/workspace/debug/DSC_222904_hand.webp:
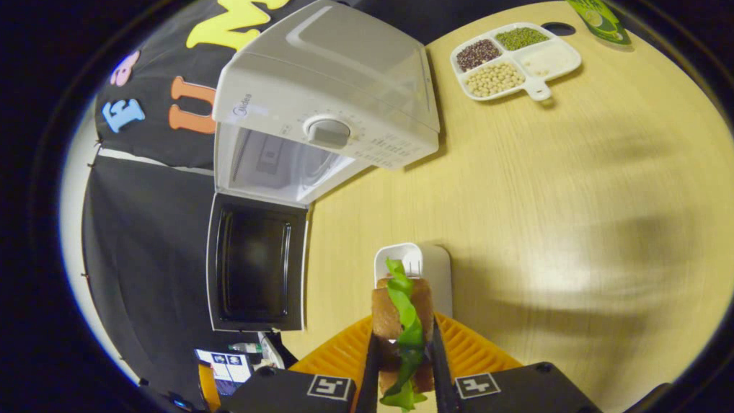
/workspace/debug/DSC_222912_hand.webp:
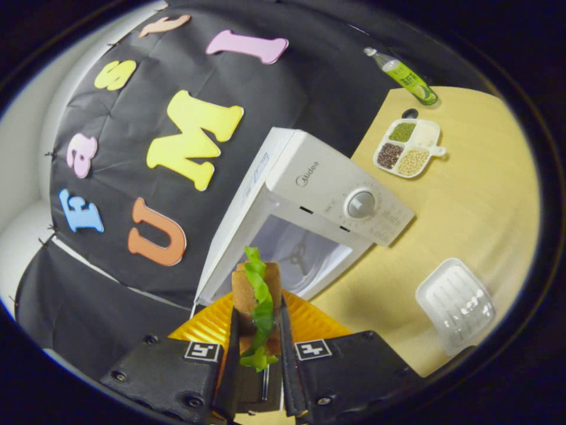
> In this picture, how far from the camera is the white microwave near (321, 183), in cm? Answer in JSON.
{"value_cm": 21}
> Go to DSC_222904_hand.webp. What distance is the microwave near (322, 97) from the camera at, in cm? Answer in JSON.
{"value_cm": 16}
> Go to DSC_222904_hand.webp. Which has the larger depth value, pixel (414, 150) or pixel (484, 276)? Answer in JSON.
{"value": "pixel (414, 150)"}
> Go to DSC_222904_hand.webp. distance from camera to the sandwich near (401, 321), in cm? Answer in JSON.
{"value_cm": 10}
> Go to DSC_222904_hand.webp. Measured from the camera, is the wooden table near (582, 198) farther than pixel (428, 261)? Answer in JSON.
{"value": false}
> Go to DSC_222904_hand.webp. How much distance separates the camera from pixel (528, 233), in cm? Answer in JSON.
{"value_cm": 15}
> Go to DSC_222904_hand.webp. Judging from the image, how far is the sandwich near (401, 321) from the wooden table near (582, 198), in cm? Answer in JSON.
{"value_cm": 17}
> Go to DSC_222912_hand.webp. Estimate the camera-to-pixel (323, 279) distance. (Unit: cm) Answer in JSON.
{"value_cm": 35}
